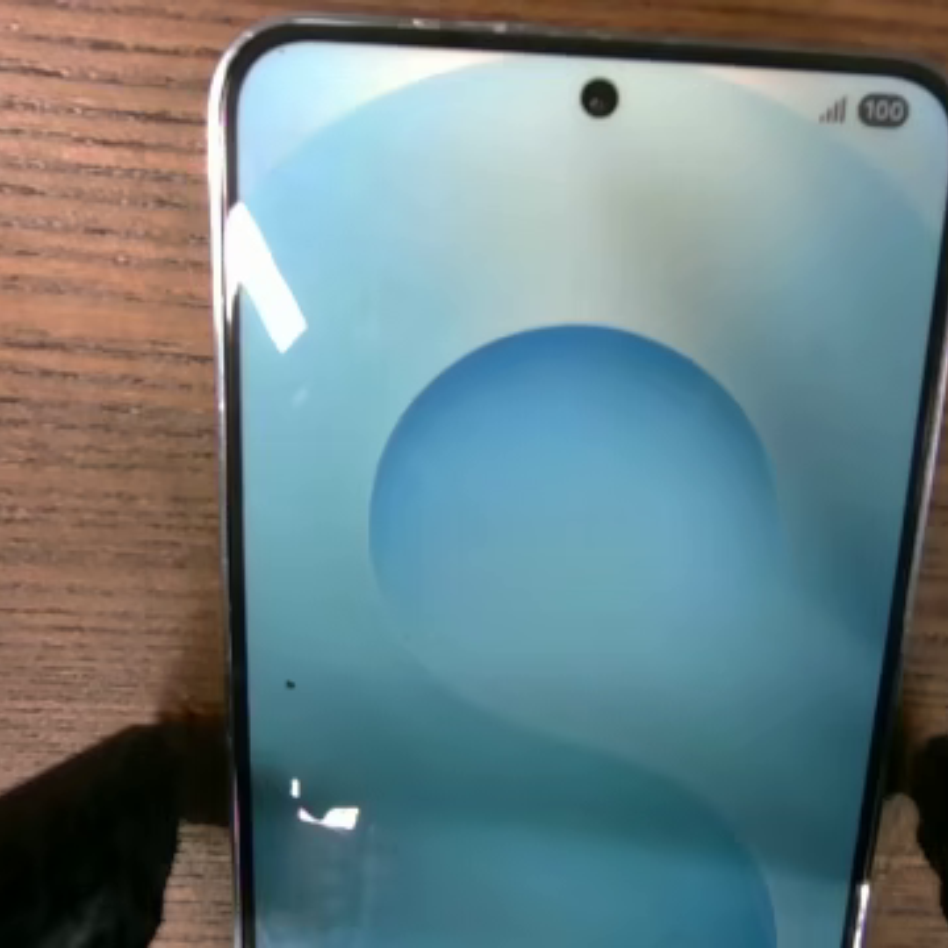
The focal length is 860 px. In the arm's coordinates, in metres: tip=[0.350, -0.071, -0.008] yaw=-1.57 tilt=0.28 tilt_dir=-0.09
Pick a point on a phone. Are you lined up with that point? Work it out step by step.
Phone: at (585, 246)
Going straight down, the gripper lands at: (559, 778)
Gap right in the picture ~ 0.002 m
Gap up in the picture ~ 0.057 m
Picture right, in the arm's axes = (cos(yaw), sin(yaw)) = (cos(-1.57), sin(-1.57)) = (0.001, -1.000)
Picture up, in the arm's axes = (-sin(yaw), cos(yaw)) = (1.000, 0.001)
Move = gap right * picture right + gap up * picture up = 0.002 * (0.001, -1.000) + 0.057 * (1.000, 0.001) = (0.057, -0.002) m
New position = tip + move = (0.350, -0.071) + (0.057, -0.002) = (0.407, -0.073) m
Length of the move = sqrt(0.057**2 + (-0.002)**2) = 0.057 m
Lined up (within 0.02 m)? 0.057 >= 0.02, so no
